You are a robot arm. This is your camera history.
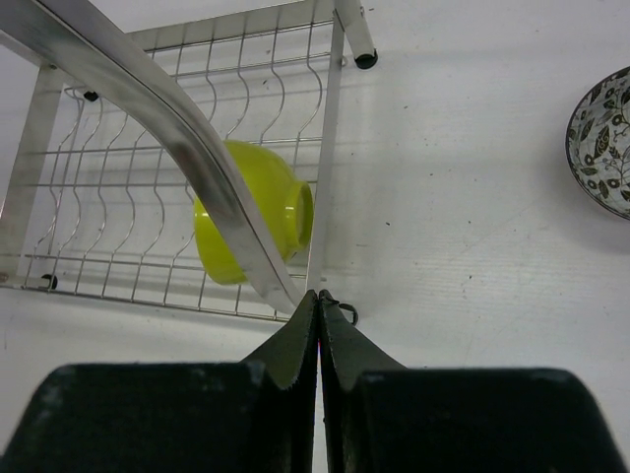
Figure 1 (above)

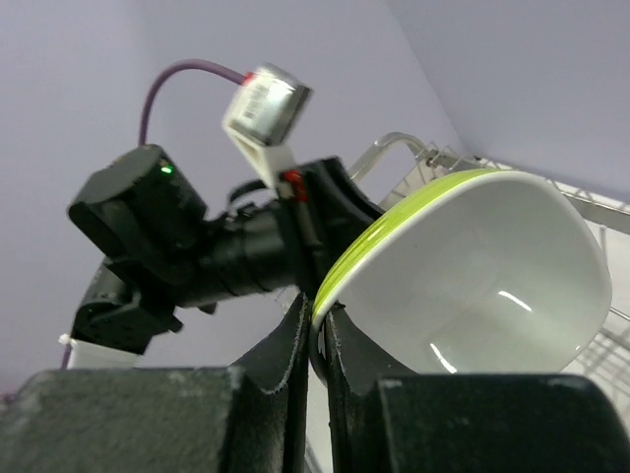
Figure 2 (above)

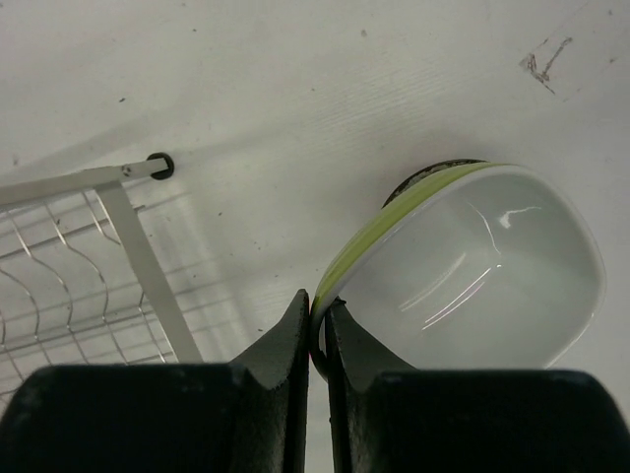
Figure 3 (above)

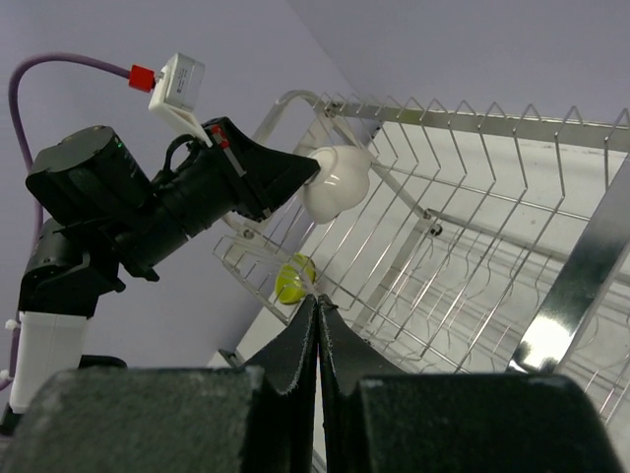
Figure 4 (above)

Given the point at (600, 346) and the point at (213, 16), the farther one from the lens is the point at (213, 16).
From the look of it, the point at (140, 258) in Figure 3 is 27.3 cm from the camera.
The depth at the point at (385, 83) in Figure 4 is 84.0 cm.
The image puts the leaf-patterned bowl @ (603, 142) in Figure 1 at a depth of 29.6 cm.
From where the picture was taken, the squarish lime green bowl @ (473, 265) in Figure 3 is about 16.9 cm away.
